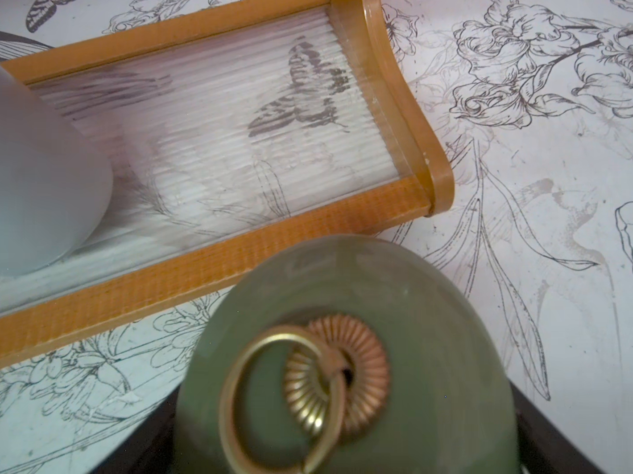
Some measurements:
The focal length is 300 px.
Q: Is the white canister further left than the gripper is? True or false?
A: true
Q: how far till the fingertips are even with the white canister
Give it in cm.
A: Something like 4.6 cm.
